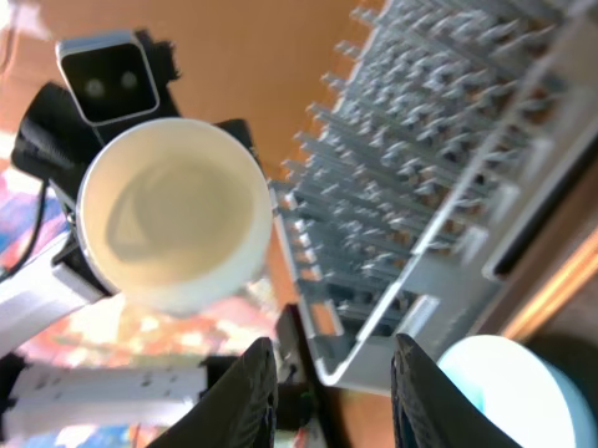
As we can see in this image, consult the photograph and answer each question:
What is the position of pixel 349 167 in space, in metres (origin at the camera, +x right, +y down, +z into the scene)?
(0.079, -0.087, 0.621)

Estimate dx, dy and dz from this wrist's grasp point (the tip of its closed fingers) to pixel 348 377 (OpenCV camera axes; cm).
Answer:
(3.9, 10.7, 27.3)

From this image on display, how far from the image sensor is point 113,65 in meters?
0.23

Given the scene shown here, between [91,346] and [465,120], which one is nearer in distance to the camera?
[465,120]

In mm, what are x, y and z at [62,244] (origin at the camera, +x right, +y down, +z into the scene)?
(-200, 17, 355)

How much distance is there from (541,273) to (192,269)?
0.880 feet

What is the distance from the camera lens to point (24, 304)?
355mm

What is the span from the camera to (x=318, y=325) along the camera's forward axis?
0.45 meters

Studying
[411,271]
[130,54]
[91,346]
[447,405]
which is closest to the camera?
[447,405]

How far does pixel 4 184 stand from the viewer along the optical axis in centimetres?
93.9

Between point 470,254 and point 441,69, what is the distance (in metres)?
0.27

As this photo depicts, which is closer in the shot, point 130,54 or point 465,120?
point 130,54

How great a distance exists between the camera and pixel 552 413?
233 millimetres

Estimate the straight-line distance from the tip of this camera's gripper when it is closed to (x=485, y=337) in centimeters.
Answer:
23.8

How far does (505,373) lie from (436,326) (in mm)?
74

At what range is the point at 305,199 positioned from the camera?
2.123 feet

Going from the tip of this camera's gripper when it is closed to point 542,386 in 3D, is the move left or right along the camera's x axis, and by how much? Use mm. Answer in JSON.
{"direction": "right", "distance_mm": 146}

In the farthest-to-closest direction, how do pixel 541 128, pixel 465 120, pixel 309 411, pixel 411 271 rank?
1. pixel 309 411
2. pixel 465 120
3. pixel 411 271
4. pixel 541 128

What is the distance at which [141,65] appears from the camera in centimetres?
23.4

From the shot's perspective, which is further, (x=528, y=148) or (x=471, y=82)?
(x=471, y=82)

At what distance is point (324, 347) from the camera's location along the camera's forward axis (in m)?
0.42

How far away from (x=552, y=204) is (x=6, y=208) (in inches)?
42.97

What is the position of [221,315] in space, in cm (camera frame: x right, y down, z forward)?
(-22.6, 26.8, 120.4)

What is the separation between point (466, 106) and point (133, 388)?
1.577 feet

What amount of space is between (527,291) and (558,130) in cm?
12.8

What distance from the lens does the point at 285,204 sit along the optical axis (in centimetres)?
66.5

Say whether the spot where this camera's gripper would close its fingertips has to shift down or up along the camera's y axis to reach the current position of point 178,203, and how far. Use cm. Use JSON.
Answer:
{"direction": "up", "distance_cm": 4.3}
